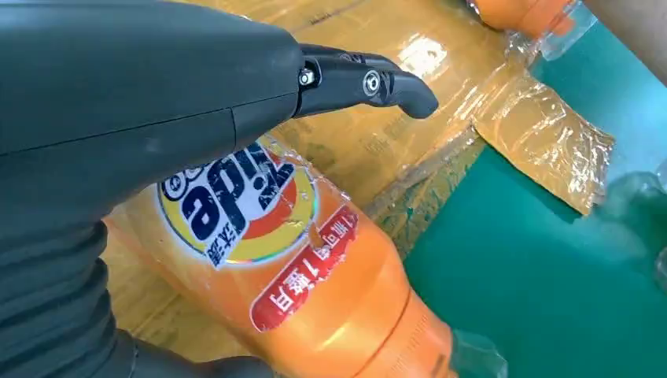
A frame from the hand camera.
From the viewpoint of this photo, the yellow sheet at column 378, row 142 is 9.4in away.
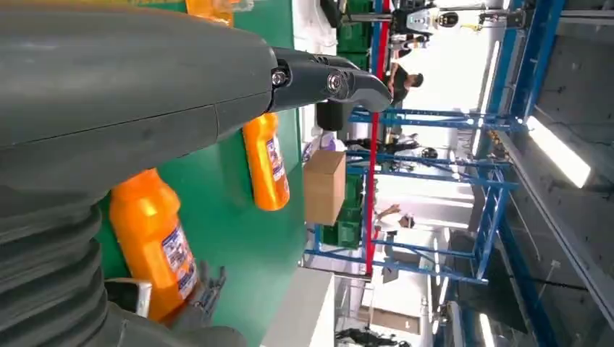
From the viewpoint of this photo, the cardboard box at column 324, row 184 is 40.3in away.
